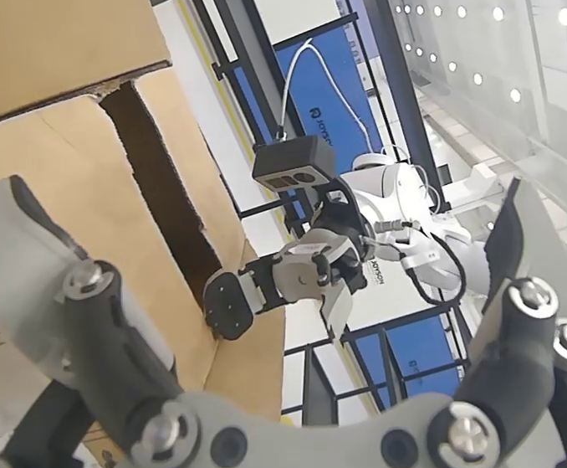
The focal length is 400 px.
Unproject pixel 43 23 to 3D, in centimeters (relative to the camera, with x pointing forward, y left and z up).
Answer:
(24.1, 15.2, 13.1)

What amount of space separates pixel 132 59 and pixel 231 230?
0.216 m

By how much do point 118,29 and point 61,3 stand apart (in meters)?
0.071

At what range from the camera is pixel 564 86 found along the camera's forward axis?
4800 mm

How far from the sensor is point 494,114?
6224 millimetres

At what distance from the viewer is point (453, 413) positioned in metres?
0.060

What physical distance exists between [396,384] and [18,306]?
1761 mm

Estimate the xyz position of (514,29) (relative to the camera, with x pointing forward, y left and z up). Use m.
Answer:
(5.014, -3.288, 2.857)

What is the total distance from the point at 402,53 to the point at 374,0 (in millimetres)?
134

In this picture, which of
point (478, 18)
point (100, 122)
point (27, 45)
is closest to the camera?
point (27, 45)

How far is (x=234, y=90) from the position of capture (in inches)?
120.53

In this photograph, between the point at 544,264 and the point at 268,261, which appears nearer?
the point at 544,264

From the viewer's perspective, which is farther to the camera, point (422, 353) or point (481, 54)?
point (481, 54)

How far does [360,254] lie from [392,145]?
119.21 inches

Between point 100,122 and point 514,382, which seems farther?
point 100,122

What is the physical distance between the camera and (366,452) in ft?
0.198

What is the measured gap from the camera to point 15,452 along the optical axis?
0.089 m

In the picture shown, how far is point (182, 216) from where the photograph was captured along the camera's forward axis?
1.335ft

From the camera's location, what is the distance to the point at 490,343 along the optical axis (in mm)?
77

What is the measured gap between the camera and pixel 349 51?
2800 millimetres

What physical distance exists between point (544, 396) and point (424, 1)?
706.7cm

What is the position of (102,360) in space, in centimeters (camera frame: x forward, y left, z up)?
(7.7, 3.2, -2.2)

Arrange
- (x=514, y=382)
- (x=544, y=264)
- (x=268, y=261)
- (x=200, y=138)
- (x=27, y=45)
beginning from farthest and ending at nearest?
(x=200, y=138)
(x=268, y=261)
(x=27, y=45)
(x=544, y=264)
(x=514, y=382)
